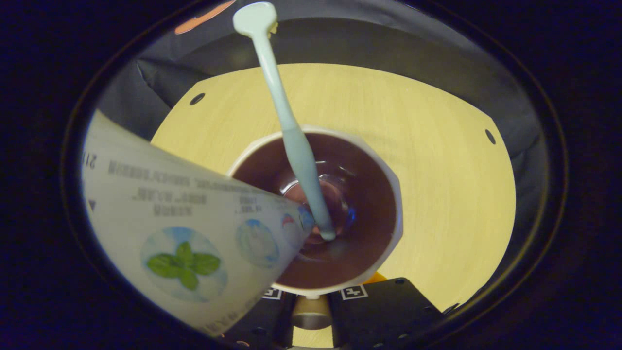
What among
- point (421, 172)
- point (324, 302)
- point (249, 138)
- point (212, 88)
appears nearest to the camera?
point (324, 302)

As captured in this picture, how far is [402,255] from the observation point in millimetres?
174

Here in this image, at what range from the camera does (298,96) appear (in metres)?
0.252

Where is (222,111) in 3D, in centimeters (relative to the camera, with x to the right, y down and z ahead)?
(-18.1, -18.8, 26.0)

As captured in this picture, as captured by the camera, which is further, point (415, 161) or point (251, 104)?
point (251, 104)

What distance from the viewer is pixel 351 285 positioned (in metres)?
0.070

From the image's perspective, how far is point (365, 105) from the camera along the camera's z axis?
0.239 m

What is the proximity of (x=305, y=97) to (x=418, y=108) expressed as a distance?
242 mm

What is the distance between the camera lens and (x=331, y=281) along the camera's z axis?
0.076m

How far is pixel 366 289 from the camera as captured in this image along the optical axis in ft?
0.222

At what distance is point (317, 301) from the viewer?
6.7 cm

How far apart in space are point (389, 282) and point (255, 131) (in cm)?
27.8

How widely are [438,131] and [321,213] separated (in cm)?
31.3

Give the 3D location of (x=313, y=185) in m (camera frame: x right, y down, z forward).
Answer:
(0.003, -0.004, 0.102)

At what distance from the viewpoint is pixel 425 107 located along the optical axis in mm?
243

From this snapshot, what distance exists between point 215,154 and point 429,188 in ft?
1.173

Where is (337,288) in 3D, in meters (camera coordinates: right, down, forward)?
(0.015, 0.060, 0.070)

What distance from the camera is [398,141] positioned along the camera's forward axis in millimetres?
218

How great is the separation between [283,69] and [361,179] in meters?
0.394

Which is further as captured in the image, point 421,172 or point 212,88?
point 212,88

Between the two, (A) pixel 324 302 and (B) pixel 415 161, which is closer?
(A) pixel 324 302

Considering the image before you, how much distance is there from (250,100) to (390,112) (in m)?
0.277

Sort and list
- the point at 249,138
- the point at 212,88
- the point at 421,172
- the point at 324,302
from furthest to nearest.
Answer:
the point at 212,88, the point at 249,138, the point at 421,172, the point at 324,302
